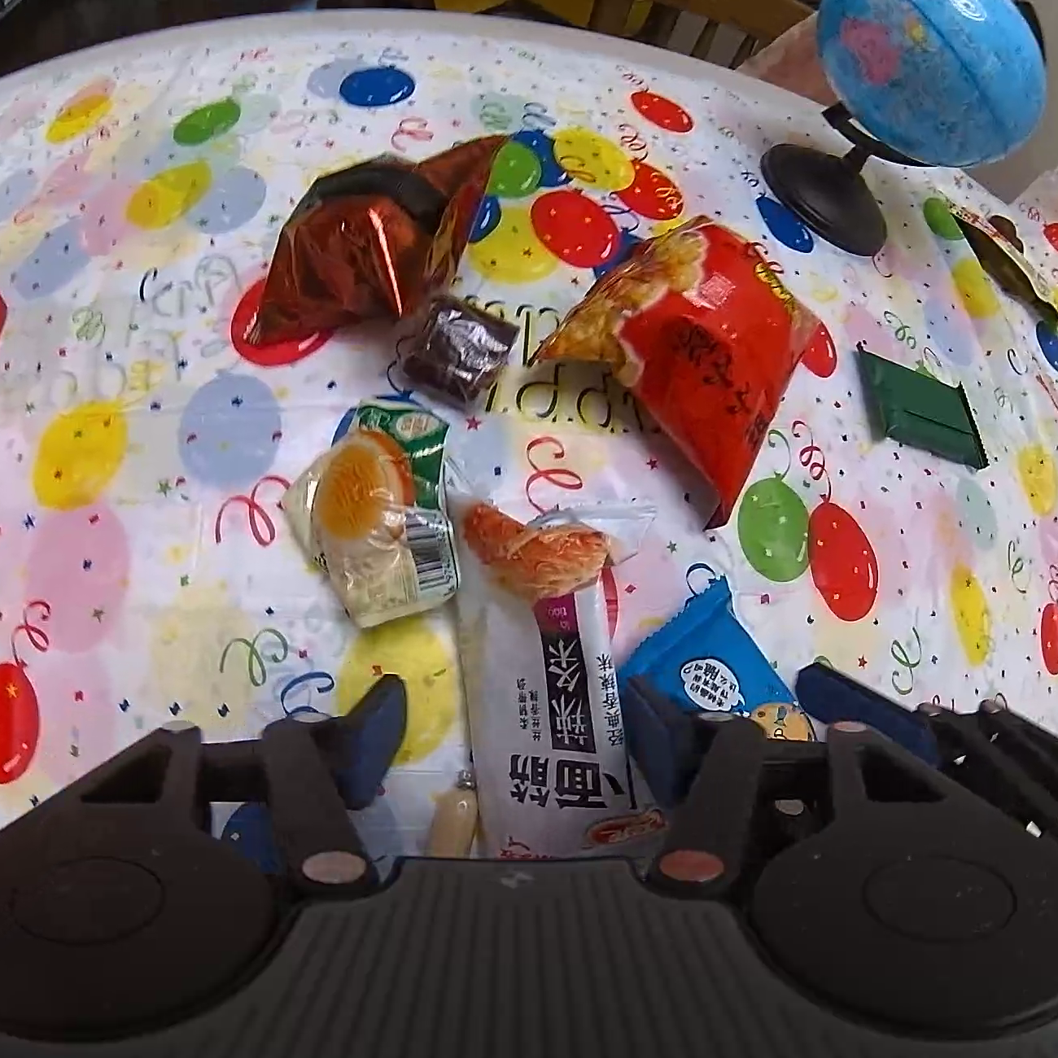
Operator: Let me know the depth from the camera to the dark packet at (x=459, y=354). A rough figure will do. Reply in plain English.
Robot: Around 19 centimeters.
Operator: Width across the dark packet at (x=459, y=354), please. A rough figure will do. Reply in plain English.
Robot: Around 3 centimeters, I'd say.
